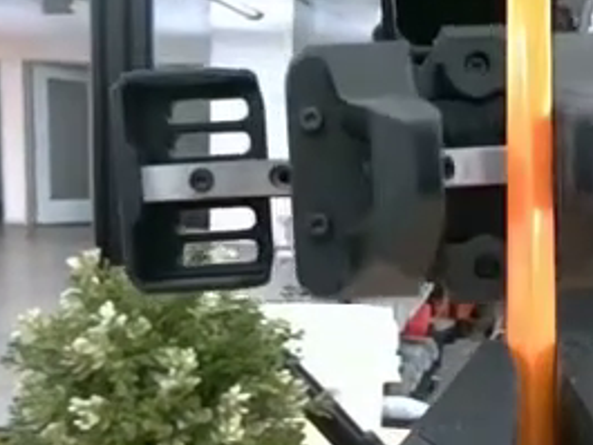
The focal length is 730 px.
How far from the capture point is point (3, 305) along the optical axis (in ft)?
14.247

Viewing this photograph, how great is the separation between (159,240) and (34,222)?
18.593ft

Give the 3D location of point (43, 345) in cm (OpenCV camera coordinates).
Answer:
(-14.2, 7.2, 45.8)

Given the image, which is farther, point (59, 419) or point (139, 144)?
point (59, 419)

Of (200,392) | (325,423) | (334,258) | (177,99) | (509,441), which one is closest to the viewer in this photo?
(509,441)

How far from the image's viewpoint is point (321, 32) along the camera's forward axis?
487.8cm

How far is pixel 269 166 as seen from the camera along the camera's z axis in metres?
0.193

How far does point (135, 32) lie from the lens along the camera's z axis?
1.899ft

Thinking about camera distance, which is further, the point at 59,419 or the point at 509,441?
the point at 59,419

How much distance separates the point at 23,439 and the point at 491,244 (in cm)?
35.3

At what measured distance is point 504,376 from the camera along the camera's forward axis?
0.087 meters

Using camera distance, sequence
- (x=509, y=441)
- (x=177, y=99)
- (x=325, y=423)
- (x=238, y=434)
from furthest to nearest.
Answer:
(x=325, y=423), (x=238, y=434), (x=177, y=99), (x=509, y=441)

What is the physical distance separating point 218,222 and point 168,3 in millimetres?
4990

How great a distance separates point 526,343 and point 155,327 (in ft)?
1.247

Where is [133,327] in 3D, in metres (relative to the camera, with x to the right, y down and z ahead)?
(-0.090, 0.061, 0.443)

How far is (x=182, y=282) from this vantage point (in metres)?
0.207

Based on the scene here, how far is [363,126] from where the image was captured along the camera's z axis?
0.159 meters

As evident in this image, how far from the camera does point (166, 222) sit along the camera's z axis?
20.4 centimetres

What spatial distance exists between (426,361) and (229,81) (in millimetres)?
3153

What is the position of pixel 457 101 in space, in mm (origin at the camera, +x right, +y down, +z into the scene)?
(43, -32, 190)

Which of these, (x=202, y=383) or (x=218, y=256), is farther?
(x=202, y=383)

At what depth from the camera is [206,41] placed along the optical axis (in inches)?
195.74

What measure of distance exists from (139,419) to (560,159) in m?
0.364
